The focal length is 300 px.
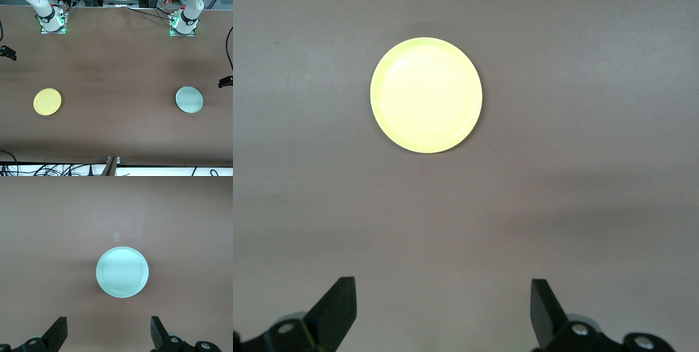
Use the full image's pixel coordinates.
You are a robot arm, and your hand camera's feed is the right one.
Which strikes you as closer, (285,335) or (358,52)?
(285,335)

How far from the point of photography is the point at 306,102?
50.8cm

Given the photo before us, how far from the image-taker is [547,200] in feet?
1.793

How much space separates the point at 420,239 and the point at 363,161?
0.581ft

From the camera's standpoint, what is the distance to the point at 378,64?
48.2 centimetres

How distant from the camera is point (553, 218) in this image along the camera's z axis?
1.818ft

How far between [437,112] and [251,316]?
0.547 m

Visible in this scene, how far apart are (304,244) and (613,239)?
0.588m

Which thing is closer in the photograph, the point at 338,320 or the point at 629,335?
the point at 629,335

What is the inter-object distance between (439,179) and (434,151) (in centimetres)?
5.2

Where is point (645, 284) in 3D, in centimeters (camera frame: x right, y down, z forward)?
(35.6, 21.4, 58.3)

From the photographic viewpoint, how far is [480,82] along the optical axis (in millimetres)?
502

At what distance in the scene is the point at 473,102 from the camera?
0.502 m

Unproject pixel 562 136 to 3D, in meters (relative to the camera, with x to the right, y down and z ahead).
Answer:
(0.170, -0.069, 0.523)

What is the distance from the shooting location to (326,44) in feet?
1.603

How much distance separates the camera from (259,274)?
1.875ft

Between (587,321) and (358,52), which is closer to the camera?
(358,52)
